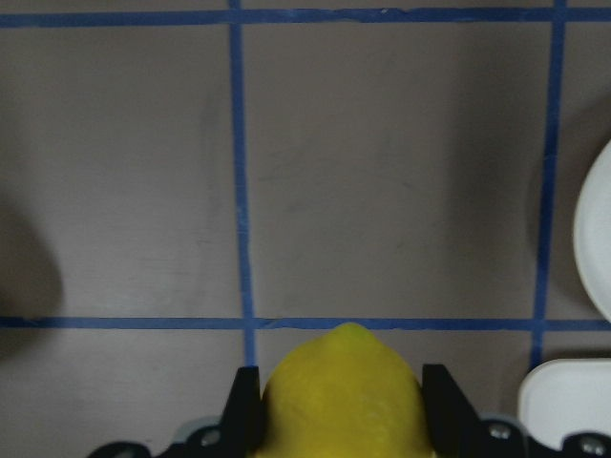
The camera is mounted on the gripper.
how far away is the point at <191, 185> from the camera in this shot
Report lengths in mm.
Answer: 353mm
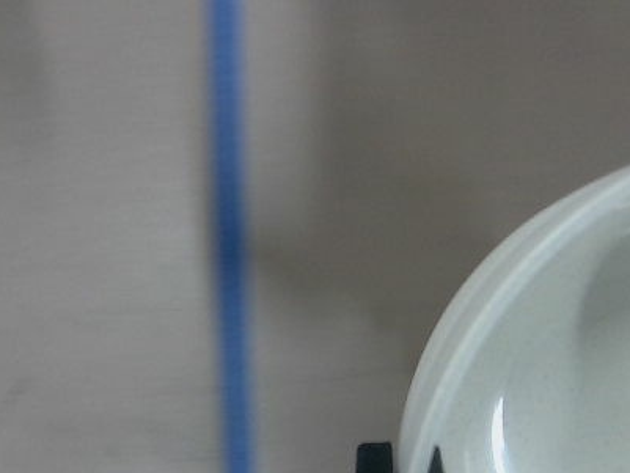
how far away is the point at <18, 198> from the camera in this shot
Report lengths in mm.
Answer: 226mm
